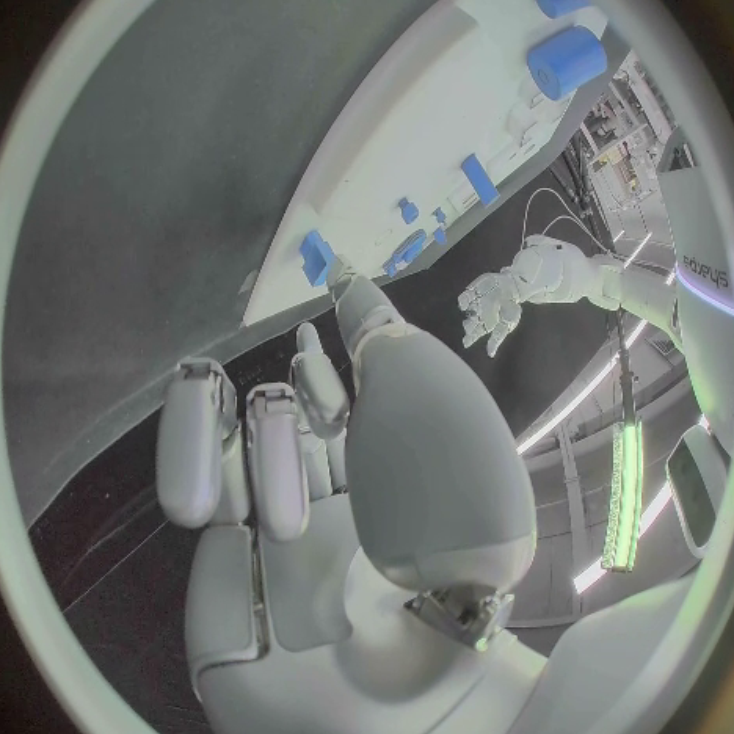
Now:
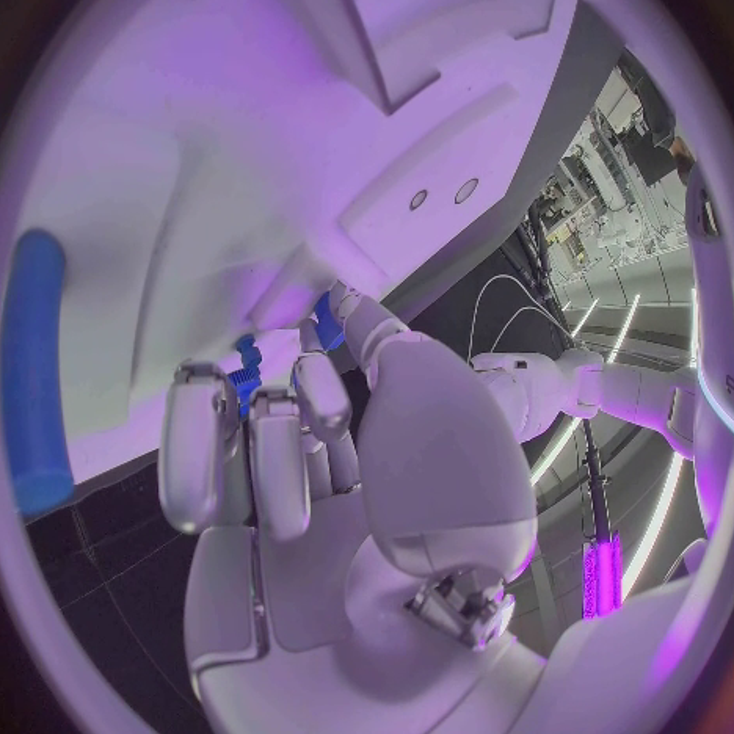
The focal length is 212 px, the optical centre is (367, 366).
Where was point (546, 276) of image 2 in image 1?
[589, 195]
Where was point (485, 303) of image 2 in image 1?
[535, 213]
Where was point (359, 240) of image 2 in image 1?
[489, 170]
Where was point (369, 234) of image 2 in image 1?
[491, 168]
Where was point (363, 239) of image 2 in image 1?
[489, 169]
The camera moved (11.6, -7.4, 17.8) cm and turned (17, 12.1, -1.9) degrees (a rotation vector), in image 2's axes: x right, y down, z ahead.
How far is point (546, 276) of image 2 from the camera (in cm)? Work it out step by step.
Match in image 1: (589, 195)
Lens distortion: too large to triangulate
Estimated depth ≈ 49.4 cm
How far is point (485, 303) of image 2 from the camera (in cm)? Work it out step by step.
Match in image 1: (535, 213)
Lens distortion: too large to triangulate
Estimated depth ≈ 64.2 cm
